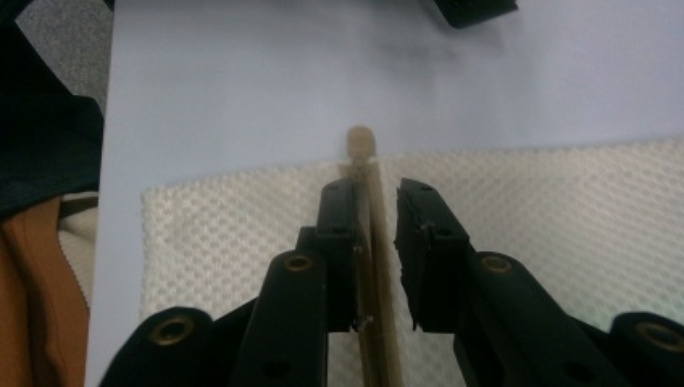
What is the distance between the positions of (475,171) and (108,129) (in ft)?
0.497

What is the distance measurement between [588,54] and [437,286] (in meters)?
0.158

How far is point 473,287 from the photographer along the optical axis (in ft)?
0.208

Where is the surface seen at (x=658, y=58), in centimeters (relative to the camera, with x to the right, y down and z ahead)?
(15.0, -6.4, 16.5)

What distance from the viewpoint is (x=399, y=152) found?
0.146m

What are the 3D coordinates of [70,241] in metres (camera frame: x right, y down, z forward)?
(-0.147, 0.026, 0.188)

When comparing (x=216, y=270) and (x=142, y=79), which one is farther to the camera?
(x=142, y=79)

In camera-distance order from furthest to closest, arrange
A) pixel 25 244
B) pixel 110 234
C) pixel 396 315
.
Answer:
pixel 25 244 > pixel 110 234 > pixel 396 315

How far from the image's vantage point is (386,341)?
0.359ft

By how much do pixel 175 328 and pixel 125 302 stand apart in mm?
91

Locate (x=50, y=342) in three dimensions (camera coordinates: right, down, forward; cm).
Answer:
(-14.5, 7.5, 17.4)

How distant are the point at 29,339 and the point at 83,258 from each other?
1.68 inches

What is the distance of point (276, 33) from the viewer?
0.160 metres

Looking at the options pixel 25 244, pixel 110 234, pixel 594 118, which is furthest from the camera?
pixel 25 244

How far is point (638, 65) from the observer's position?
0.163m

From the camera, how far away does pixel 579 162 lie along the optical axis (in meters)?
0.143

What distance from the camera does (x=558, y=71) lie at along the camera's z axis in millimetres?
161

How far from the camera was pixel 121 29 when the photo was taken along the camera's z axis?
0.157 m

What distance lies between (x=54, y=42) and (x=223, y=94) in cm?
96.3

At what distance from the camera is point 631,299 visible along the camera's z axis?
125 mm

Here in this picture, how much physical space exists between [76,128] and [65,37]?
73.0cm

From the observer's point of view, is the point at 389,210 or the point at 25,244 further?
the point at 25,244

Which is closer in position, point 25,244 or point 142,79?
point 142,79
